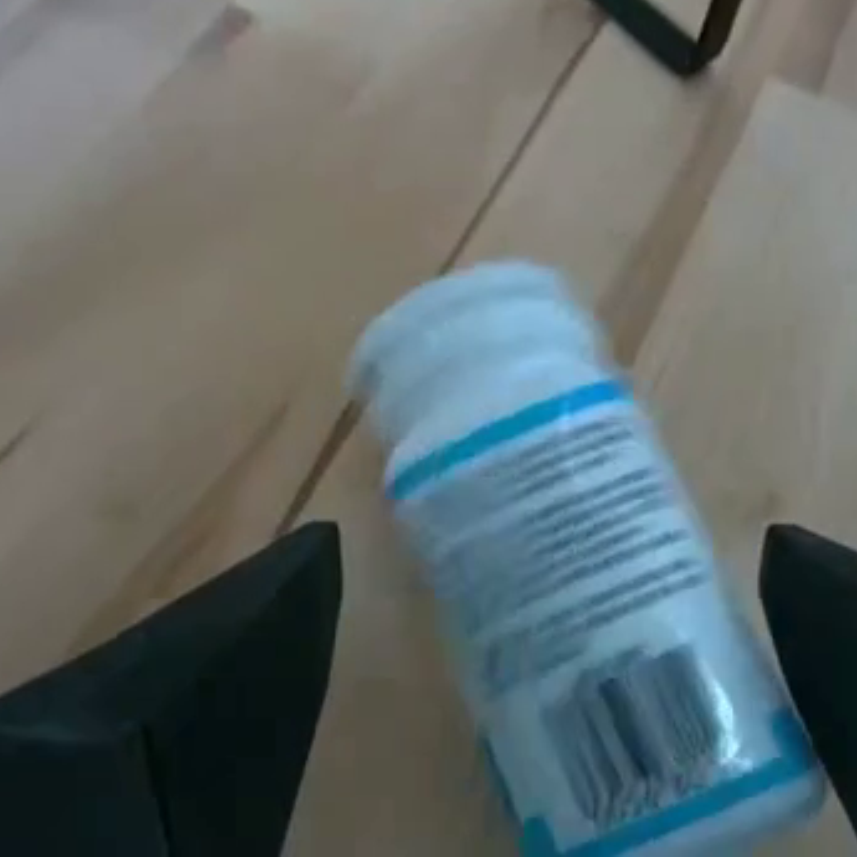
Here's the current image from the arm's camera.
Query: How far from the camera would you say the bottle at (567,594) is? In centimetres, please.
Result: Approximately 8.5 centimeters
